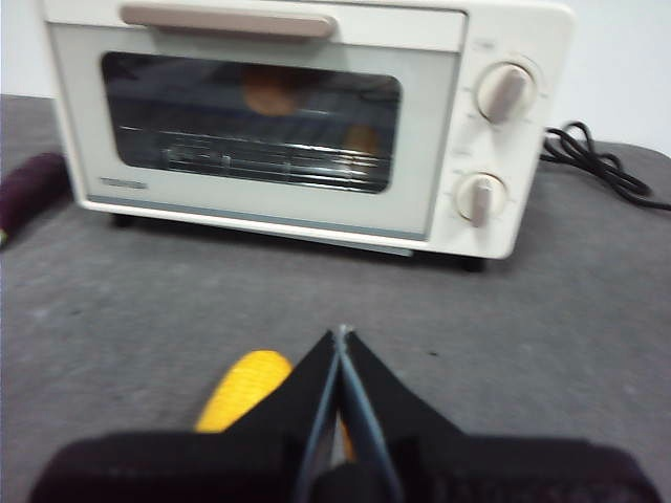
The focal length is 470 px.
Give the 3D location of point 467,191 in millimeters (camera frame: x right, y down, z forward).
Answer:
(90, -43, 345)

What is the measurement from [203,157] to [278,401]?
31.9 centimetres

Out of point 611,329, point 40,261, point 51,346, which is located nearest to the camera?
point 51,346

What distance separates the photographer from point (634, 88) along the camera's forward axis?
70.9cm

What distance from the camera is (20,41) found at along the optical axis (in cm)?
74.7

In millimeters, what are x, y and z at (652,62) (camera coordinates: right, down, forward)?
(449, -273, 687)

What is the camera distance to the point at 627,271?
0.420m

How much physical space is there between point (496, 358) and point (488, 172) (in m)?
0.130

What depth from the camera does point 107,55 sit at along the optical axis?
33.8 cm

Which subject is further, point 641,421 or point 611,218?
point 611,218

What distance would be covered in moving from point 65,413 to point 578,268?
40.0 cm

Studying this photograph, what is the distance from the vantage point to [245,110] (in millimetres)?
350

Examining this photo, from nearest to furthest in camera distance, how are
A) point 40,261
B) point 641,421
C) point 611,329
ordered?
point 641,421, point 611,329, point 40,261

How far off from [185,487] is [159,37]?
1.105 feet

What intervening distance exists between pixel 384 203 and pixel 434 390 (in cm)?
14.6

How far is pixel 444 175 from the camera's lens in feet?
1.125

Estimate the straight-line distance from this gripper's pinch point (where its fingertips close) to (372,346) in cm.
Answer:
18.9

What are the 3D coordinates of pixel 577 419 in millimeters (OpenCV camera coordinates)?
(135, 99, 275)

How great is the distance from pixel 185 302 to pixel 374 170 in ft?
0.561

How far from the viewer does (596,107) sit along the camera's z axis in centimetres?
73.1

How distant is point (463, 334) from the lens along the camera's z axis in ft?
1.095

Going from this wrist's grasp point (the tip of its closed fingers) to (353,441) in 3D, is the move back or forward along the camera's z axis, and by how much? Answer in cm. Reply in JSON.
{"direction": "back", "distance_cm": 3.1}

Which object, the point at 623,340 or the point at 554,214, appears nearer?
the point at 623,340

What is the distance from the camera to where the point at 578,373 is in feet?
1.011

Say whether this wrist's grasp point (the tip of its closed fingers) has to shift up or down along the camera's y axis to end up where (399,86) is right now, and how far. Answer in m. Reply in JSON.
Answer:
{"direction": "up", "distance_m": 0.137}

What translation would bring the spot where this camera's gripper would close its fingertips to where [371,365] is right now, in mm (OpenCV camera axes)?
(6, 0, -27)

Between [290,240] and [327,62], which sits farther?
[290,240]
